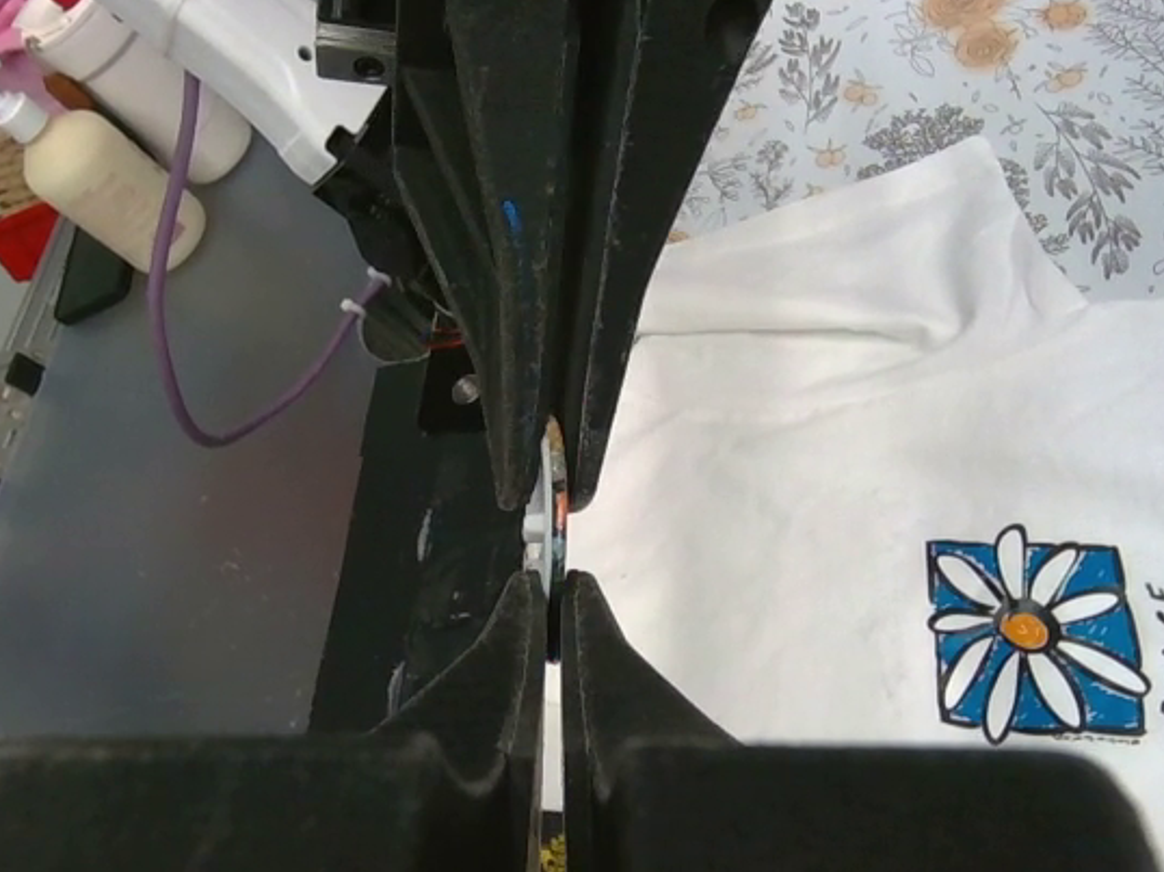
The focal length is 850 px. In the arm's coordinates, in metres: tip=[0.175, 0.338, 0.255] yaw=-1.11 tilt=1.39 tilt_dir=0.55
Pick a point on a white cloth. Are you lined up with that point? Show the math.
White cloth: at (879, 418)
Spot straight below the gripper: (803, 790)
Offset right in the picture ≈ 0.055 m
Offset up in the picture ≈ 0.157 m
Picture right, in the arm's axes = (cos(yaw), sin(yaw)) = (cos(-1.11), sin(-1.11)) = (0.445, -0.896)
Picture up, in the arm's axes = (-sin(yaw), cos(yaw)) = (0.896, 0.445)
Move = offset right · picture right + offset up · picture up = 0.055 · (0.445, -0.896) + 0.157 · (0.896, 0.445) = (0.165, 0.021) m
New position = tip + move = (0.175, 0.338) + (0.165, 0.021) = (0.340, 0.359) m
Length of the move = √(0.165² + 0.021²) = 0.166 m
Lined up (within 0.02 m)? 0.166 ≥ 0.02, so no
